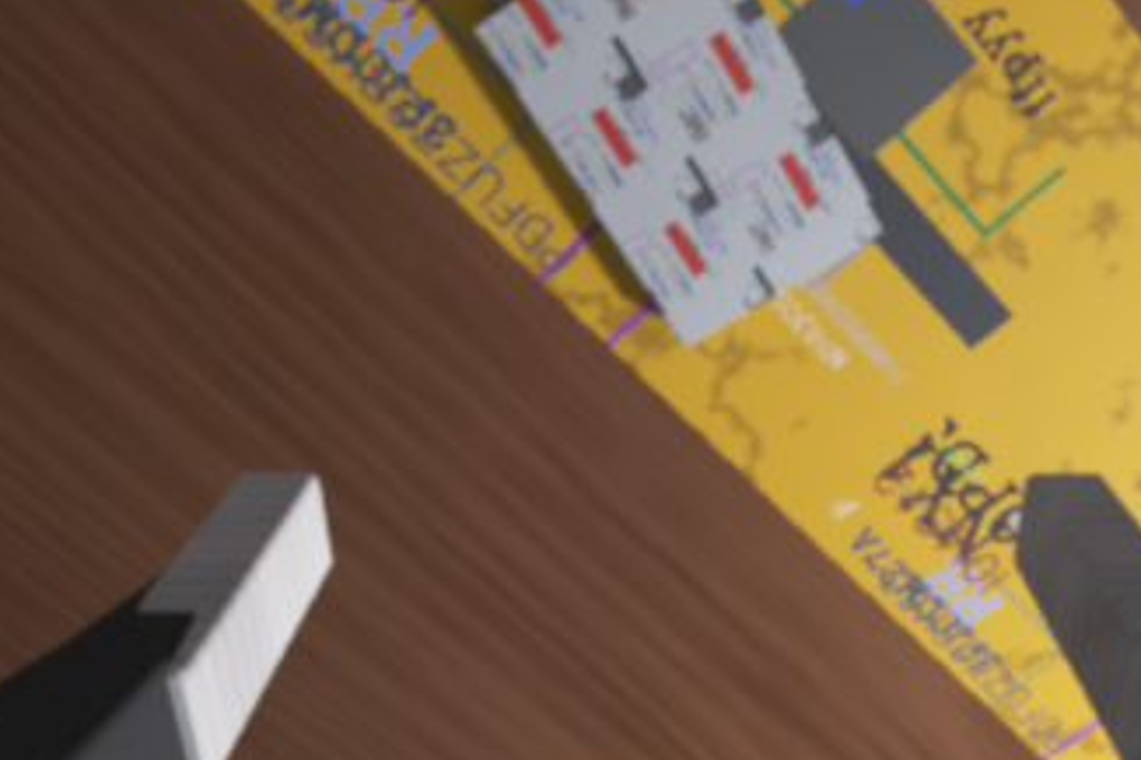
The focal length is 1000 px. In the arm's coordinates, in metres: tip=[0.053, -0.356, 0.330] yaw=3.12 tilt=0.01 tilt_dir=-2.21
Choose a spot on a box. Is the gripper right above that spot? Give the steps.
Box: pixel (684, 117)
Going straight down, the gripper lands at: (666, 107)
Offset right in the image ≈ 0.006 m
Offset up in the image ≈ -0.004 m
Image right, in the arm's axes = (cos(yaw), sin(yaw)) = (cos(3.12), sin(3.12)) = (-1.000, 0.022)
Image up, in the arm's axes = (-sin(yaw), cos(yaw)) = (-0.022, -1.000)
Move = offset right × image right + offset up × image up = 0.006 × (-1.000, 0.022) + (-0.004) × (-0.022, -1.000) = (-0.006, 0.004) m
Target = tip + move = (0.053, -0.356) + (-0.006, 0.004) = (0.047, -0.352) m
Length of the move = √((-0.006)² + 0.004²) = 0.007 m
Lined up (within 0.02 m)? 0.007 < 0.02, so yes
